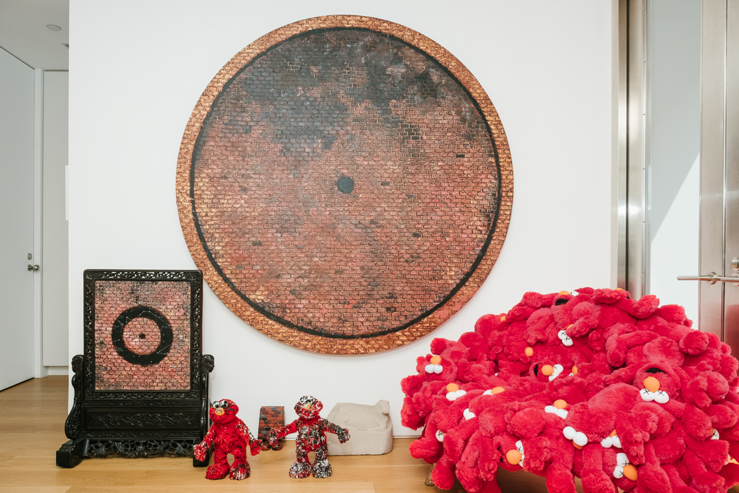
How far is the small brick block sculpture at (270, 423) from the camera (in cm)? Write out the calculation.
Edge pixels: (273, 406), (269, 449)
Actual span ≈ 19.9 cm
Span in the image = √((273 − 269)² + (449 − 406)²) = 43 px
Focal length ≈ 430 px
Depth = focal length × actual span / span in the image = 430 × 19.9 / 43 = 199.0 cm
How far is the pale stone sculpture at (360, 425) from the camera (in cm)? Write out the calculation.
Edge pixels: (326, 433), (392, 433)
Actual span ≈ 29.2 cm
Span in the image = 392 − 326 = 66 px
Depth = focal length × actual span / span in the image = 430 × 29.2 / 66 = 190.2 cm
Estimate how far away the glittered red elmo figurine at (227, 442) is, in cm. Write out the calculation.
Edge pixels: (231, 400), (231, 479)
Actual span ≈ 31.2 cm
Span in the image = 479 − 400 = 79 px
Depth = focal length × actual span / span in the image = 430 × 31.2 / 79 = 169.8 cm
